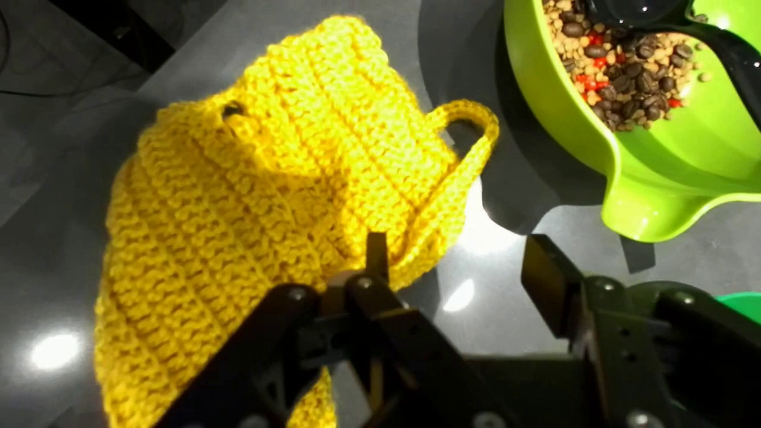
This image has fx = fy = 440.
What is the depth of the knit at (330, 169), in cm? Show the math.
True span ≈ 20.2 cm
Edge pixels: (98, 297), (456, 101)
Span in the image = √((456 − 98)² + (297 − 101)²) = 408 px
Distance = focal length × true span ÷ span in the image = 440 × 20.2 ÷ 408 = 21.8 cm
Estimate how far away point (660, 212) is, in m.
0.179
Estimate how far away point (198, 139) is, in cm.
20.4
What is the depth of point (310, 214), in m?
0.215
